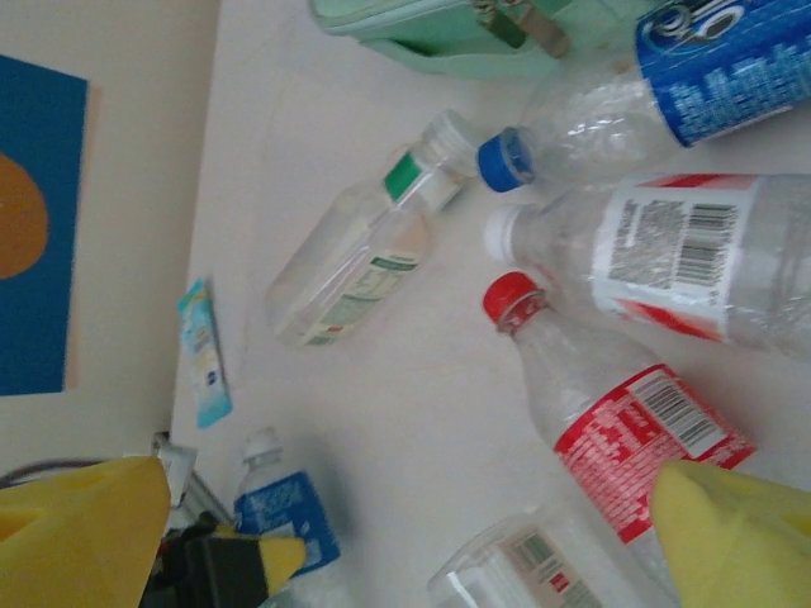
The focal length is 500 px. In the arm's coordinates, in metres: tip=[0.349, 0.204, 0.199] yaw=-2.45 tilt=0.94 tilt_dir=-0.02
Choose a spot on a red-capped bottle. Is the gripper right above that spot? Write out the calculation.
Red-capped bottle: pixel (621, 412)
Going straight down, the gripper lands at: (666, 416)
Gap right in the picture ≈ -0.015 m
Gap up in the picture ≈ 0.001 m
Picture right, in the arm's axes = (cos(yaw), sin(yaw)) = (cos(-2.45), sin(-2.45)) = (-0.770, -0.638)
Picture up, in the arm's axes = (-sin(yaw), cos(yaw)) = (0.638, -0.770)
Move = gap right × picture right + gap up × picture up = -0.015 × (-0.770, -0.638) + 0.001 × (0.638, -0.770) = (0.012, 0.009) m
New position = tip + move = (0.349, 0.204) + (0.012, 0.009) = (0.361, 0.213) m
Distance to move = √(0.012² + 0.009²) = 0.015 m
Lined up (within 0.02 m)? 0.015 < 0.02, so yes
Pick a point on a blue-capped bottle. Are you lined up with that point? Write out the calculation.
Blue-capped bottle: pixel (659, 70)
Going straight down, the gripper lands at: (666, 416)
Gap right in the picture ≈ 0.005 m
Gap up in the picture ≈ 0.130 m
Picture right, in the arm's axes = (cos(yaw), sin(yaw)) = (cos(-2.45), sin(-2.45)) = (-0.770, -0.638)
Picture up, in the arm's axes = (-sin(yaw), cos(yaw)) = (0.638, -0.770)
Move = gap right × picture right + gap up × picture up = 0.005 × (-0.770, -0.638) + 0.130 × (0.638, -0.770) = (0.079, -0.103) m
New position = tip + move = (0.349, 0.204) + (0.079, -0.103) = (0.428, 0.101) m
Distance to move = √(0.079² + (-0.103)²) = 0.130 m
Lined up (within 0.02 m)? 0.130 ≥ 0.02, so no
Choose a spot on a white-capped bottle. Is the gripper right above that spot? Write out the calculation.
White-capped bottle: pixel (672, 260)
Going straight down, the gripper lands at: (666, 416)
Gap right in the picture ≈ 0.008 m
Gap up in the picture ≈ 0.057 m
Picture right, in the arm's axes = (cos(yaw), sin(yaw)) = (cos(-2.45), sin(-2.45)) = (-0.770, -0.638)
Picture up, in the arm's axes = (-sin(yaw), cos(yaw)) = (0.638, -0.770)
Move = gap right × picture right + gap up × picture up = 0.008 × (-0.770, -0.638) + 0.057 × (0.638, -0.770) = (0.030, -0.049) m
New position = tip + move = (0.349, 0.204) + (0.030, -0.049) = (0.379, 0.155) m
Distance to move = √(0.030² + (-0.049)²) = 0.057 m
Lined up (within 0.02 m)? 0.057 ≥ 0.02, so no
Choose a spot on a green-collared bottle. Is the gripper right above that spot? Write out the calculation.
Green-collared bottle: pixel (368, 253)
Going straight down, the gripper lands at: (666, 416)
Gap right in the picture ≈ -0.175 m
Gap up in the picture ≈ 0.085 m
Picture right, in the arm's axes = (cos(yaw), sin(yaw)) = (cos(-2.45), sin(-2.45)) = (-0.770, -0.638)
Picture up, in the arm's axes = (-sin(yaw), cos(yaw)) = (0.638, -0.770)
Move = gap right × picture right + gap up × picture up = -0.175 × (-0.770, -0.638) + 0.085 × (0.638, -0.770) = (0.189, 0.046) m
New position = tip + move = (0.349, 0.204) + (0.189, 0.046) = (0.538, 0.250) m
Distance to move = √(0.189² + 0.046²) = 0.195 m
Lined up (within 0.02 m)? 0.195 ≥ 0.02, so no
